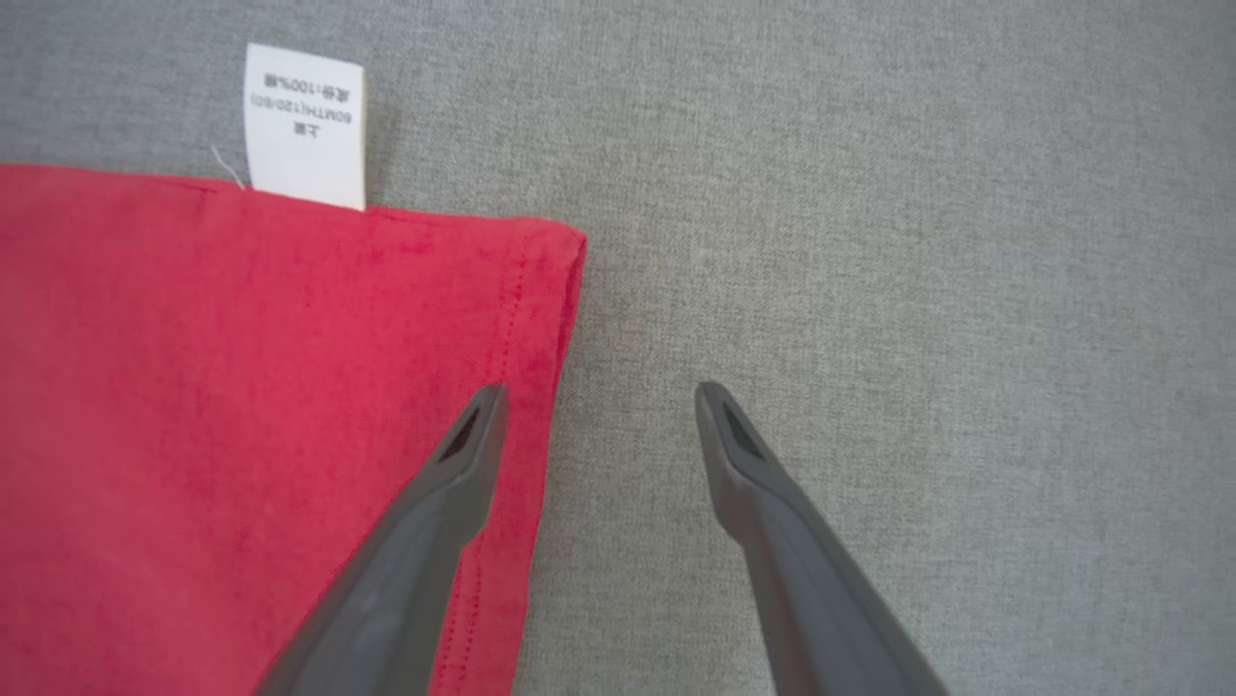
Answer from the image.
**Work out how far the garment at [255, 336] is from the camera's viewpoint.**
11.5 centimetres

**Tell me if the white care label at [302, 88] would slide into a 1.6 centimetres opening without touching the sides. Return a boolean.**
False

